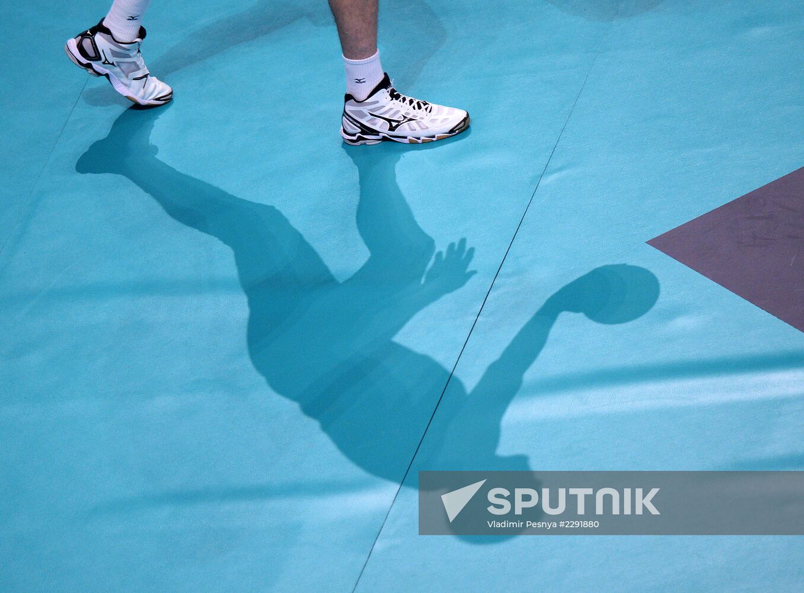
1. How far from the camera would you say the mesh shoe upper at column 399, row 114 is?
249 cm
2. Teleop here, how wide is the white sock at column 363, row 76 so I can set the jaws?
9 cm
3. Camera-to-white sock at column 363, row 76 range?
243 cm
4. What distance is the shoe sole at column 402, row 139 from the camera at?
251 cm
